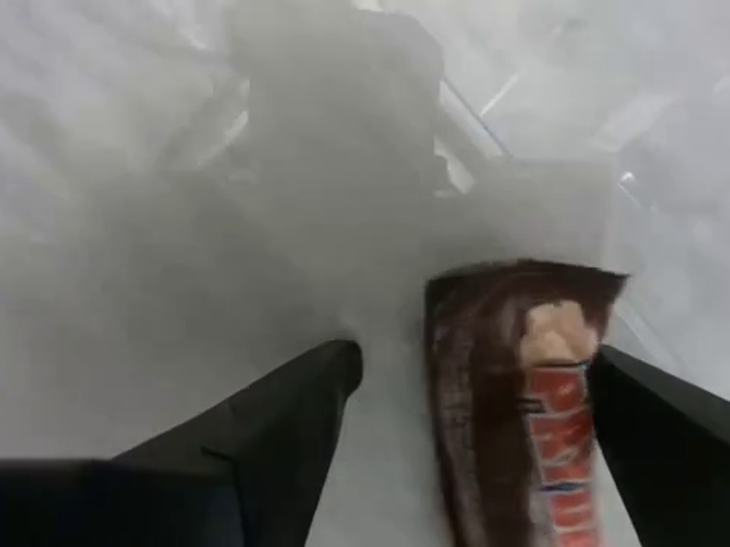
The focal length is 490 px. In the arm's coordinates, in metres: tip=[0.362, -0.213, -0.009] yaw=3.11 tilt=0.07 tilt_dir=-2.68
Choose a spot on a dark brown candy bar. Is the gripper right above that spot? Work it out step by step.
Dark brown candy bar: at (519, 426)
Going straight down, the gripper lands at: (468, 359)
Offset right in the picture ≈ 0.007 m
Offset up in the picture ≈ -0.004 m
Picture right, in the arm's axes = (cos(yaw), sin(yaw)) = (cos(3.11), sin(3.11)) = (-1.000, 0.032)
Picture up, in the arm's axes = (-sin(yaw), cos(yaw)) = (-0.032, -1.000)
Move = offset right × picture right + offset up × picture up = 0.007 × (-1.000, 0.032) + (-0.004) × (-0.032, -1.000) = (-0.007, 0.004) m
Goal = tip + move = (0.362, -0.213) + (-0.007, 0.004) = (0.355, -0.209) m
Length of the move = √((-0.007)² + 0.004²) = 0.008 m
Lined up (within 0.02 m)? 0.008 < 0.02, so yes
